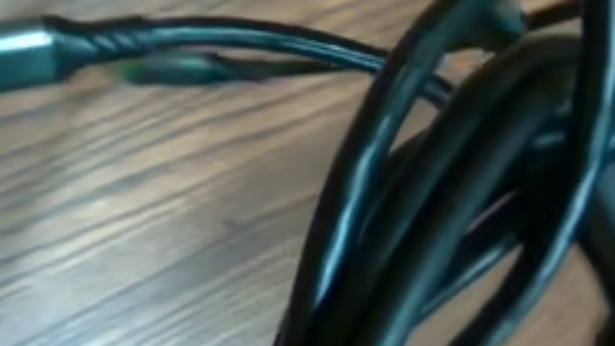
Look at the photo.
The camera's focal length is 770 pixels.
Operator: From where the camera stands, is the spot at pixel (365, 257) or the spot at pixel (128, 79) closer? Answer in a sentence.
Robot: The spot at pixel (365, 257) is in front.
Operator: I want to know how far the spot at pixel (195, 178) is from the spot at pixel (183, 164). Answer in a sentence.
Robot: I get 7mm.
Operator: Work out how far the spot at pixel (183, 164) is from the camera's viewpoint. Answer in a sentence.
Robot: It's roughly 253mm from the lens.
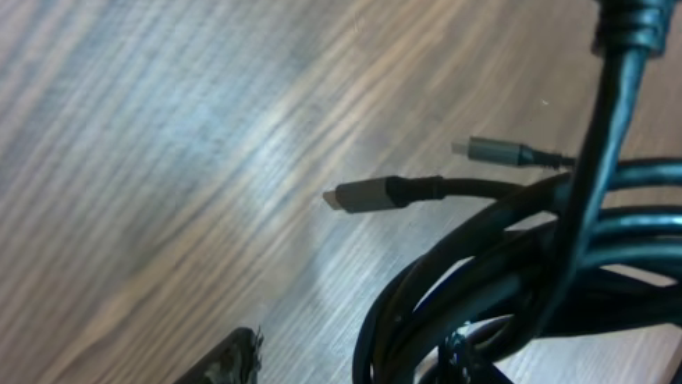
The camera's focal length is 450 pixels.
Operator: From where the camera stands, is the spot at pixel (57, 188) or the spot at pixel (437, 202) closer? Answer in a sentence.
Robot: The spot at pixel (57, 188) is in front.
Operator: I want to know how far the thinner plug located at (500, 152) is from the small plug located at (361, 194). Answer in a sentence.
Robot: I get 102mm.
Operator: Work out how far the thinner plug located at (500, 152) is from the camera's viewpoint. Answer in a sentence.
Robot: It's roughly 299mm from the lens.
